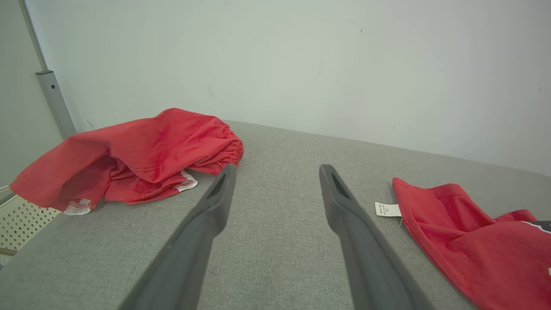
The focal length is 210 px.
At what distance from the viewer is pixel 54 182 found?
0.671ft

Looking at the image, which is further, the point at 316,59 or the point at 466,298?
the point at 316,59

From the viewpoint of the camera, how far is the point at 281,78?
58.5cm

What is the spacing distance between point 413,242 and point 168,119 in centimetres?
36.3

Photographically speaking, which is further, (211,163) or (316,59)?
(316,59)

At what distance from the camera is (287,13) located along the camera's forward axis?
510 mm

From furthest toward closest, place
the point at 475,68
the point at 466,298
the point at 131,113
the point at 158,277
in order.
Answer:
the point at 131,113 → the point at 475,68 → the point at 466,298 → the point at 158,277

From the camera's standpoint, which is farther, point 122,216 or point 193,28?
point 193,28

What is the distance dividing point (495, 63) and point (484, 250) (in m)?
0.591

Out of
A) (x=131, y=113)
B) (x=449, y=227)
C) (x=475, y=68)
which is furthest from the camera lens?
(x=131, y=113)

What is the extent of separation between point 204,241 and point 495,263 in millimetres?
300

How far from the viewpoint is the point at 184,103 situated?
0.644m

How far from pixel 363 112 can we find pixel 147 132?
56.1 centimetres

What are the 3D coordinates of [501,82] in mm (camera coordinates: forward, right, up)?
(534, 622, 225)

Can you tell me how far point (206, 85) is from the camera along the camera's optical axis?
61.2 cm

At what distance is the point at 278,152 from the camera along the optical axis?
384 mm

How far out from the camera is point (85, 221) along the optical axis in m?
0.237

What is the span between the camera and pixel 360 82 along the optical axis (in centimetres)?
57.2

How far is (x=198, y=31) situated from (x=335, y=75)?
385mm

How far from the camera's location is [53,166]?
0.207 meters

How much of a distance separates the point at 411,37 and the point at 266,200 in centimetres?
56.1

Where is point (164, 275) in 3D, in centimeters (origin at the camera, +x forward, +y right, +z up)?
(5.7, -3.1, -3.1)

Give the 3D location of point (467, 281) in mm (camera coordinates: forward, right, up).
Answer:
(209, 205, -125)
